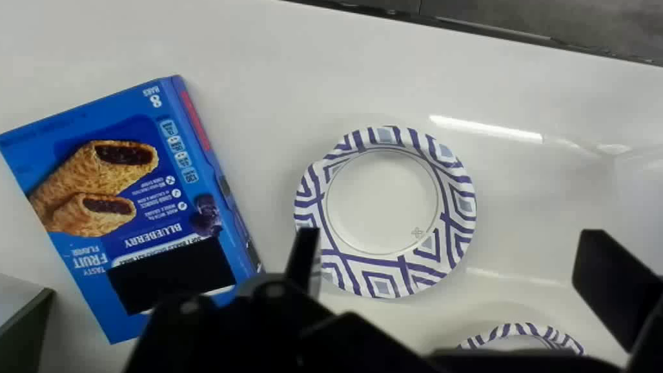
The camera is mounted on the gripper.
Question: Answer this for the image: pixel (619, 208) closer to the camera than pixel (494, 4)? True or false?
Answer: True

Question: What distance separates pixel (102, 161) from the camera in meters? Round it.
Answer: 0.38

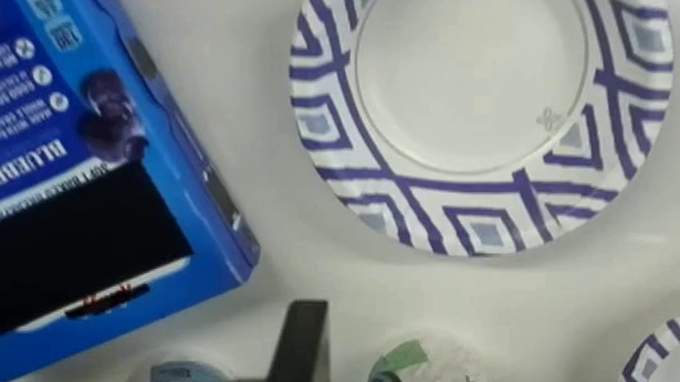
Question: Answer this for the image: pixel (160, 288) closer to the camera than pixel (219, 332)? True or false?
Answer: True

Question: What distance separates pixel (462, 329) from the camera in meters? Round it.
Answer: 0.40

